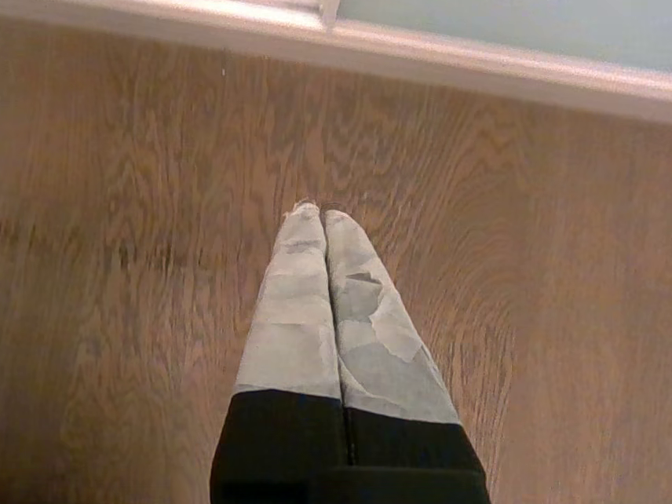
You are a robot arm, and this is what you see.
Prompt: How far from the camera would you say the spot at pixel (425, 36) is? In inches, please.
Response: 22.8 inches

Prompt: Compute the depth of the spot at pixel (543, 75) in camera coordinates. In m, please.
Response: 0.624 meters

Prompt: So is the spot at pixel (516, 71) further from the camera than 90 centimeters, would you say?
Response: no

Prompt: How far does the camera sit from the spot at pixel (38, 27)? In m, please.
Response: 0.603 meters

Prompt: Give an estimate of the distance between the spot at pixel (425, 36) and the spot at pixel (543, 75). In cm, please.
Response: 15.5 centimeters

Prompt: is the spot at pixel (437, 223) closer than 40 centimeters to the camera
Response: no

